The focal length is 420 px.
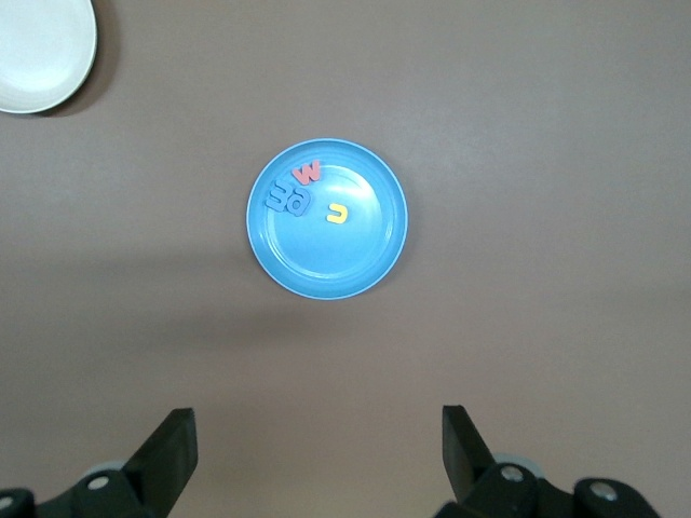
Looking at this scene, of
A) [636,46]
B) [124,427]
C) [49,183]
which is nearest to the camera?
[636,46]

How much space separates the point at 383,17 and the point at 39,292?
0.570m

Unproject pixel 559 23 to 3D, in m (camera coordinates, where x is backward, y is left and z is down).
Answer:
(-0.497, -0.255, -0.286)

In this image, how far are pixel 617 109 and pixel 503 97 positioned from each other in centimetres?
14.2

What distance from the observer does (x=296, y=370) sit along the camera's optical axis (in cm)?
56.8

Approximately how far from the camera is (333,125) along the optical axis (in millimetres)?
518

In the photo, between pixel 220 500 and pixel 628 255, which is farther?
pixel 220 500

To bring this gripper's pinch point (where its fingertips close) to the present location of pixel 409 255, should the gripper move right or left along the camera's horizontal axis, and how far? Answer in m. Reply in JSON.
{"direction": "right", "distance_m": 0.091}

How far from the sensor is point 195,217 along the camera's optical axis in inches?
21.17

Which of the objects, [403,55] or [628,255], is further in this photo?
[628,255]

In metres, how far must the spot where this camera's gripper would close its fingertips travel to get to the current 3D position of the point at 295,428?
0.458

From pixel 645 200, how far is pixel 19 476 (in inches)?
37.01

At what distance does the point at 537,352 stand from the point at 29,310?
0.687 meters

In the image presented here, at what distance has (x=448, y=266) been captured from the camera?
0.543 m

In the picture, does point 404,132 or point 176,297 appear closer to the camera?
point 404,132

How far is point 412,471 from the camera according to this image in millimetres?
589

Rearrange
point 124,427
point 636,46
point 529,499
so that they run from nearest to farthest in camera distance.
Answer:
point 529,499, point 636,46, point 124,427

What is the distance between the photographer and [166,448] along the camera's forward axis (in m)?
0.125

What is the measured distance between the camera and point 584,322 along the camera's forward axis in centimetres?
55.3

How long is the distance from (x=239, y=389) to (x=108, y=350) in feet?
0.610

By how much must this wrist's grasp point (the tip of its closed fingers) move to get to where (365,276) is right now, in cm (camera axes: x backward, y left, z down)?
(-37.0, -3.3, -3.9)

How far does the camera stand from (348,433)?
582 millimetres

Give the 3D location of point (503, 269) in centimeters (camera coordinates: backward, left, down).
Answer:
(-54.3, -20.3, 1.1)

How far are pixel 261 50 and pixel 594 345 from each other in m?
0.576

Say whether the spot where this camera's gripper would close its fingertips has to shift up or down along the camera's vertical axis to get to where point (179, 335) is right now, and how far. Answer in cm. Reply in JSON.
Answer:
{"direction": "down", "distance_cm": 4.1}

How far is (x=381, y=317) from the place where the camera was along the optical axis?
555 millimetres

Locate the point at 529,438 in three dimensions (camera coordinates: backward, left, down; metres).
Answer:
(-0.580, -0.254, 0.249)
